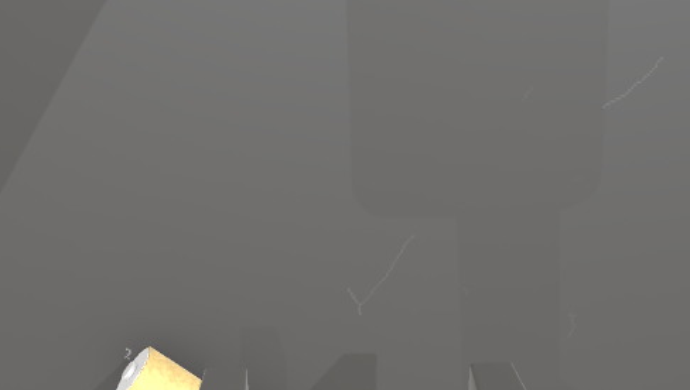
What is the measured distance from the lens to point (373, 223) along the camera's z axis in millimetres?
231

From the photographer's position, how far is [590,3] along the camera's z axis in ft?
0.702

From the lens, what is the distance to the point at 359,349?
24.4 cm

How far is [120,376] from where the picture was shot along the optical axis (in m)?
0.245

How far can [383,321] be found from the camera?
0.791ft

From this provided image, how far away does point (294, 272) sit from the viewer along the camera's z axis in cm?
23.5

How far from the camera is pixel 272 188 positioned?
227 mm

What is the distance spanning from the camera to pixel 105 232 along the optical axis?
9.04 inches

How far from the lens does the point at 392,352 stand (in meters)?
0.245
